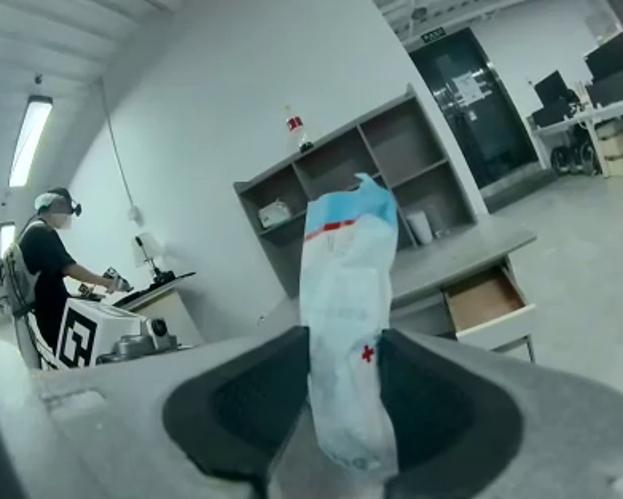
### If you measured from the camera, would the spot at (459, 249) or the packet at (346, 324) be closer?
packet at (346, 324)

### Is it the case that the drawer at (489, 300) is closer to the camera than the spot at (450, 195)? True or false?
true

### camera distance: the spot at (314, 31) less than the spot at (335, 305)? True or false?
false

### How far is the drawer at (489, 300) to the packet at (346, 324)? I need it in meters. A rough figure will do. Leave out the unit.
0.68

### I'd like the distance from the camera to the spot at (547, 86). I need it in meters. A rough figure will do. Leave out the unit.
1.67

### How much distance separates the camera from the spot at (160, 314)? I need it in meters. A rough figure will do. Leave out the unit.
1.04

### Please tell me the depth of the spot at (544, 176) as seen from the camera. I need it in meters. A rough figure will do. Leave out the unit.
2.37

